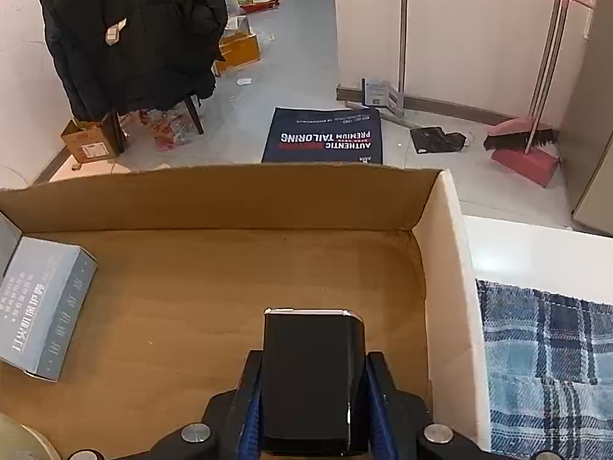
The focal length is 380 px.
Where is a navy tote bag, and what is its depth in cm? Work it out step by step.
Pixel: (324, 136)
Endpoints: (267, 134), (382, 135)
Size in pixels = sqrt((382 - 267)^2 + (135 - 134)^2) = 115 px
True size ≈ 43.9 cm
Depth = focal length * true size / size in pixels = 380 * 43.9 / 115 = 145.1 cm
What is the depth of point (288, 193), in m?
0.144
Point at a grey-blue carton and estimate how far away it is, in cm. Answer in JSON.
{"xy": [37, 307], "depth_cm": 13.5}
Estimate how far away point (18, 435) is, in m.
0.102
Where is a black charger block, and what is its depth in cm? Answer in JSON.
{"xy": [312, 384], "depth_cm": 9.7}
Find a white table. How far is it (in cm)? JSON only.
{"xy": [558, 253], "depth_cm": 16.4}
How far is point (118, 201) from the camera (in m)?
0.154
